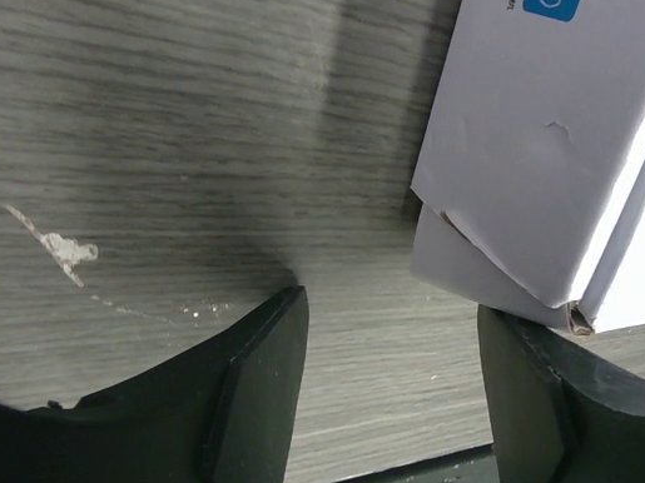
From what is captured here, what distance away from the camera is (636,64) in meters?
0.085

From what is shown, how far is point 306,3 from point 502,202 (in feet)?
0.195

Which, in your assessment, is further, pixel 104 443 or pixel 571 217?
pixel 571 217

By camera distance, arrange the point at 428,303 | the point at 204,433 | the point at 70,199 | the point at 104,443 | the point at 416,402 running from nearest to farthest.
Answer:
the point at 104,443 → the point at 204,433 → the point at 70,199 → the point at 428,303 → the point at 416,402

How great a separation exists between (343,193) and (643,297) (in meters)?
0.076

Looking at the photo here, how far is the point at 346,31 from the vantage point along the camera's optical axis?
12.1 centimetres

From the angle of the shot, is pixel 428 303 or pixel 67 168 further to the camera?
pixel 428 303

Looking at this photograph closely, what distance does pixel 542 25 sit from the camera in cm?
10.0

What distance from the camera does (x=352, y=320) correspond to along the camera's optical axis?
0.549 ft

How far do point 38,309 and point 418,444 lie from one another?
151mm

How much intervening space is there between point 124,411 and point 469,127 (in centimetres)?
9.0

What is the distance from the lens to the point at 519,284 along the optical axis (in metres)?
0.110

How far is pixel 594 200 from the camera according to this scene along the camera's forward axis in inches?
3.67

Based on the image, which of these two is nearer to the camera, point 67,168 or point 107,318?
point 67,168

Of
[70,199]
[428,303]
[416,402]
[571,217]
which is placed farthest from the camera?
[416,402]

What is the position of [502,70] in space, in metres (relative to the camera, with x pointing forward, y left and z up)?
(0.111, -0.038, 0.036)

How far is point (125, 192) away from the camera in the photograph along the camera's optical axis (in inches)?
4.81

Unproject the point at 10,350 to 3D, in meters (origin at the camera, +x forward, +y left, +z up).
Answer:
(0.131, 0.068, -0.024)

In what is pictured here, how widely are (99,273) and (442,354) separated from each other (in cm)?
11.9

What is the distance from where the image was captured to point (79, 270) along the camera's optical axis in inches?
5.01

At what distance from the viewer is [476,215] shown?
0.119 metres

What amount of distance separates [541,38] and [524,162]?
2.5 centimetres

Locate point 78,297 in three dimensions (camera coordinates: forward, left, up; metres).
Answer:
(0.130, 0.054, -0.012)
